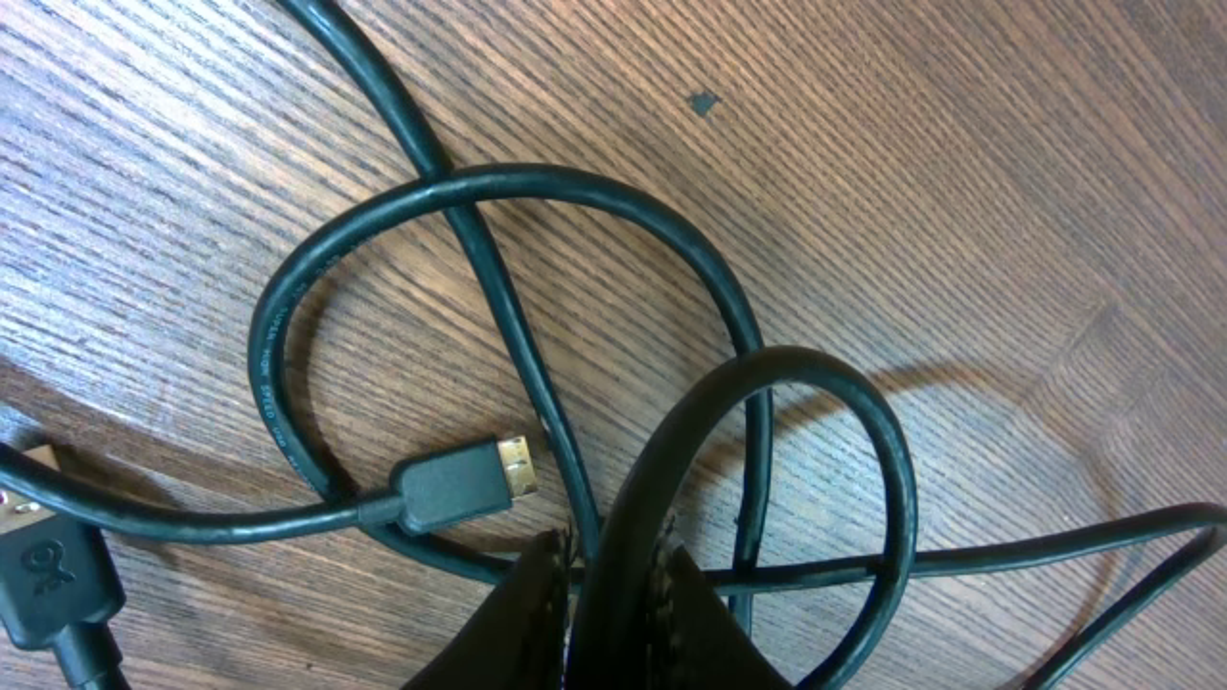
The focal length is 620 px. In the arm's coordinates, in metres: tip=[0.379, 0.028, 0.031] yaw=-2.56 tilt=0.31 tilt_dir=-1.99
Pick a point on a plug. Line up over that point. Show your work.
Plug: at (457, 485)
Where the gripper would land: (609, 566)
Gap right in the picture ≈ -0.022 m
Gap up in the picture ≈ -0.002 m
Picture right, in the arm's axes = (cos(yaw), sin(yaw)) = (cos(-2.56), sin(-2.56)) = (-0.836, -0.549)
Picture up, in the arm's axes = (-sin(yaw), cos(yaw)) = (0.549, -0.836)
Move = gap right * picture right + gap up * picture up = -0.022 * (-0.836, -0.549) + (-0.002) * (0.549, -0.836) = (0.017, 0.014) m
Goal = tip + move = (0.379, 0.028) + (0.017, 0.014) = (0.396, 0.042) m
Distance to move = sqrt(0.017^2 + 0.014^2) = 0.022 m
Lined up already (within 0.02 m)? 0.022 >= 0.02, so no
